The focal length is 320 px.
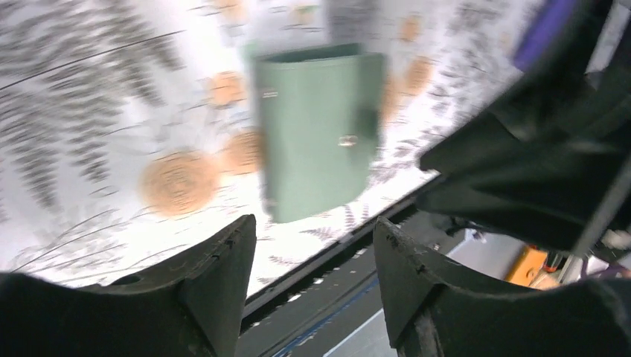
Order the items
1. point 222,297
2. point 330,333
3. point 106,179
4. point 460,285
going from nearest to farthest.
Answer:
point 460,285
point 222,297
point 106,179
point 330,333

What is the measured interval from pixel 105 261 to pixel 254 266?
9.7 centimetres

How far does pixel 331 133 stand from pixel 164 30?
104 mm

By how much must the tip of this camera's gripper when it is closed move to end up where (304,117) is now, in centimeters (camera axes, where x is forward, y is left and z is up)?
(3.7, 0.5, 5.6)

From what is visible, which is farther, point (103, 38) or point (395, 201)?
point (395, 201)

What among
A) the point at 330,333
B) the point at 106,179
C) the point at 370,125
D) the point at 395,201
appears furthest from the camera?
the point at 330,333

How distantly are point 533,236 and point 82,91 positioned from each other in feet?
0.713

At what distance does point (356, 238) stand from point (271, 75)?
18.1cm

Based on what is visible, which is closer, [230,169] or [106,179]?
[106,179]

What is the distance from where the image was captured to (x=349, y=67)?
7.22 inches

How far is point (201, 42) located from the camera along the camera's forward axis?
5.90 inches

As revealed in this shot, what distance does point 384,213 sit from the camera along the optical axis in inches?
12.07

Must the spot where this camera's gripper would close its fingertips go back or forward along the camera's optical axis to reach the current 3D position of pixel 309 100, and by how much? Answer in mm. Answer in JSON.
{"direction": "forward", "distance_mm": 33}

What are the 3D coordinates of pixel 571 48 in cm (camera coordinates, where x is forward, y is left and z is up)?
(14.5, -11.7, 6.1)

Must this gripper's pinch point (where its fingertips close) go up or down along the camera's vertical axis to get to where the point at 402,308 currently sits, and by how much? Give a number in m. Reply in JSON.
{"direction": "down", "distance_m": 0.020}

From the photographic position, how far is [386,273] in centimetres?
11.9

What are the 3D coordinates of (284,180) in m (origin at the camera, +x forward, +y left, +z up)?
(0.203, 0.021, 0.001)

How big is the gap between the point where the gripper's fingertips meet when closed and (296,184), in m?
0.062

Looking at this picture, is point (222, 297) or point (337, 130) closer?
point (222, 297)

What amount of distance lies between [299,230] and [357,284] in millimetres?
125

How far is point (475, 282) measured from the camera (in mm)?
72

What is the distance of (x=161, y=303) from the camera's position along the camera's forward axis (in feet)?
0.197

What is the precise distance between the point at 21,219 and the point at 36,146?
1.37 inches

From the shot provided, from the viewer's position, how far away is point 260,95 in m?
0.178

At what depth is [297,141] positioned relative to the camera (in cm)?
19.2

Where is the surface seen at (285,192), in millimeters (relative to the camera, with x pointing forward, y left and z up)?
(208, 21, -7)

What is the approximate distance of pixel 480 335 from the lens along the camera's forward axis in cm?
5.4
